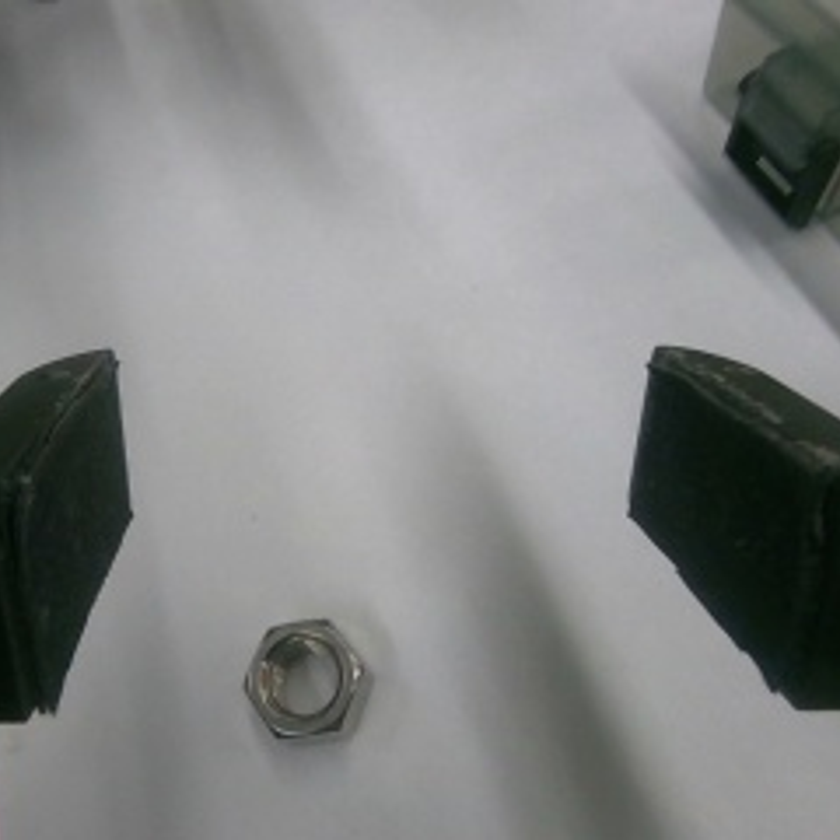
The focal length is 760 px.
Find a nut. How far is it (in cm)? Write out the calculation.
Pixel: (299, 638)
Edges: (308, 621), (308, 740)
Span in the image = 740 - 621 = 119 px
True span ≈ 2.0 cm
Distance from the camera = focal length · true span / span in the image = 760 · 2.0 / 119 = 12.8 cm
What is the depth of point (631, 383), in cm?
16.3
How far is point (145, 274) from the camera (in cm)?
20.5
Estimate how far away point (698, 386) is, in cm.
8.7
